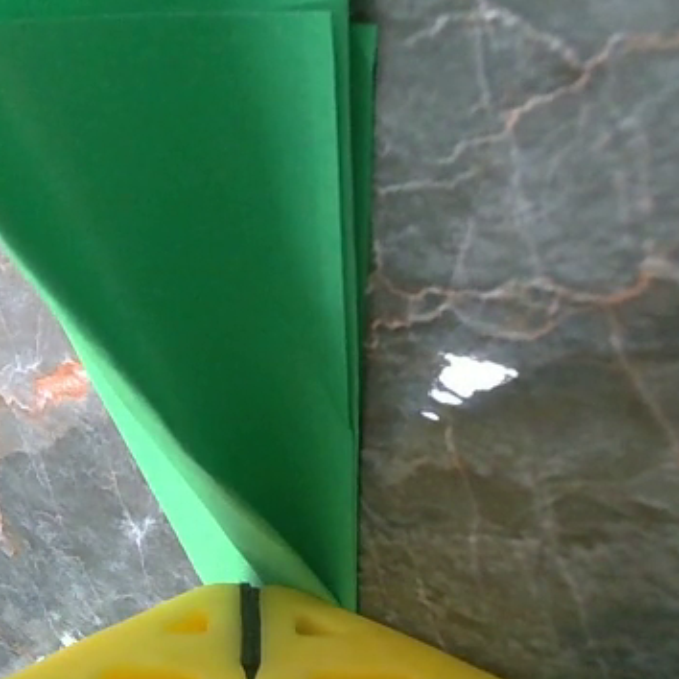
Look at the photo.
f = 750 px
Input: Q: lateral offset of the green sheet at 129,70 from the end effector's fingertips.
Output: 0.013 m left
